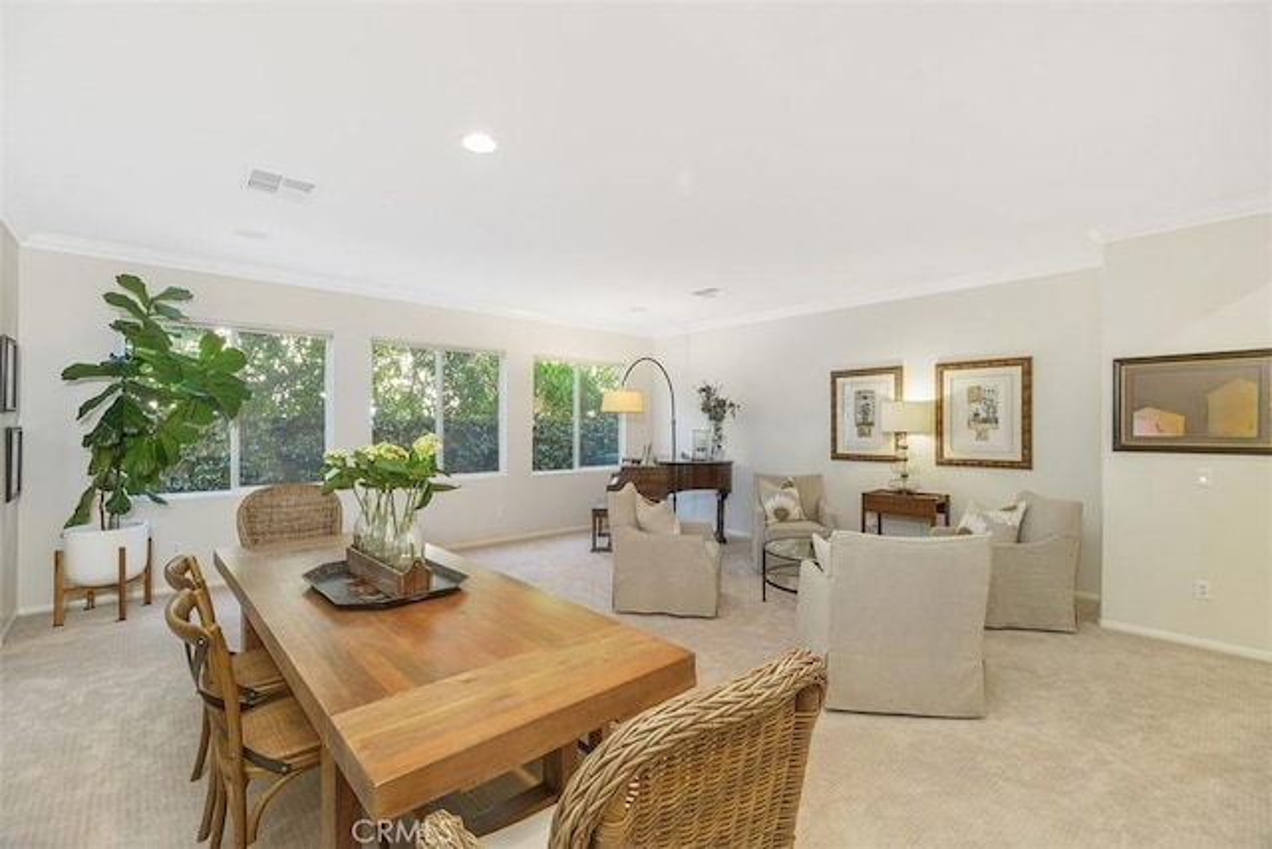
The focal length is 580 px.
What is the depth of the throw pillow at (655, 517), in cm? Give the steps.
Opposite edges: (636, 520), (678, 520)
Actual span ≈ 29.9 cm
Span in pixels = 678 - 636 = 42 px
Depth = focal length * actual span / span in pixels = 580 * 29.9 / 42 = 412.9 cm
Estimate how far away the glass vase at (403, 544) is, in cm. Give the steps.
Opposite edges: (404, 517), (404, 572)
Actual span ≈ 19.4 cm
Span in pixels = 572 - 517 = 55 px
Depth = focal length * actual span / span in pixels = 580 * 19.4 / 55 = 204.6 cm
